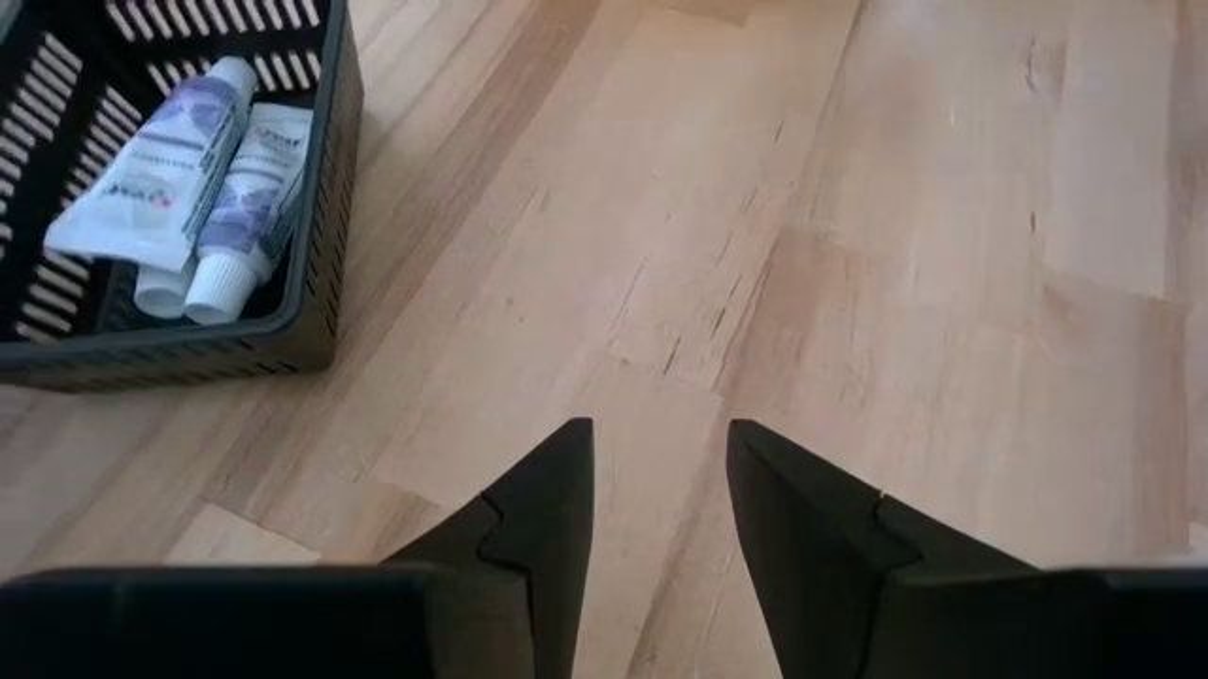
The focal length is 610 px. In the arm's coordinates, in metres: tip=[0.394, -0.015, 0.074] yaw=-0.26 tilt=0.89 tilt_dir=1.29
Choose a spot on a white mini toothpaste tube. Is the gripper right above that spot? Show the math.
White mini toothpaste tube: pixel (133, 223)
Where the gripper would land: (639, 550)
Gap right in the image: about -0.158 m
Gap up in the image: about 0.091 m
Image right, in the arm's axes = (cos(yaw), sin(yaw)) = (cos(-0.26), sin(-0.26)) = (0.966, -0.257)
Image up, in the arm's axes = (-sin(yaw), cos(yaw)) = (0.257, 0.966)
Move = gap right * image right + gap up * image up = -0.158 * (0.966, -0.257) + 0.091 * (0.257, 0.966) = (-0.129, 0.129) m
Target = tip + move = (0.394, -0.015) + (-0.129, 0.129) = (0.265, 0.114) m
Length of the move = sqrt((-0.129)^2 + 0.129^2) = 0.182 m
Lined up (within 0.02 m)? 0.182 >= 0.02, so no
